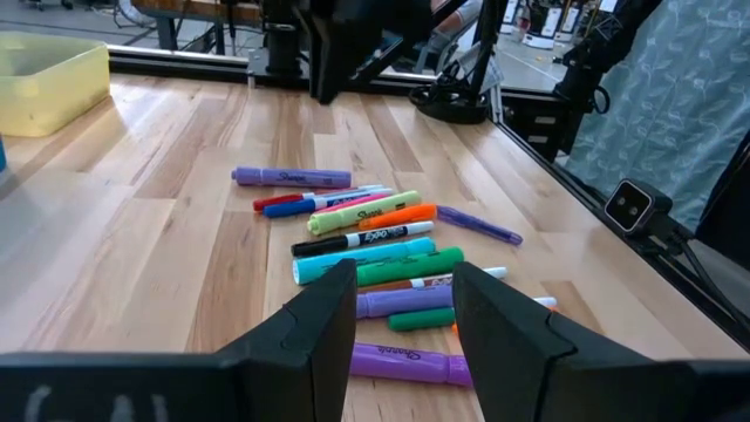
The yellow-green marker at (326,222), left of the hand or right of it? left
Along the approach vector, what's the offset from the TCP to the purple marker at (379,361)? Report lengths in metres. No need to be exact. 0.09
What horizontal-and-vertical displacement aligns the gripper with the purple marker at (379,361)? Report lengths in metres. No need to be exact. left: 0.01; down: 0.11
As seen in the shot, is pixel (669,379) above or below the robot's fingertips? below
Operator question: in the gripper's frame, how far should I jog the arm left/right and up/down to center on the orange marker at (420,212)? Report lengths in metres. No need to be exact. right: 0.03; down: 0.07
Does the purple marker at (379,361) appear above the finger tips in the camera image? no
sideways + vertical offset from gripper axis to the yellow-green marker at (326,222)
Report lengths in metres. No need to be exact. left: 0.06; down: 0.07
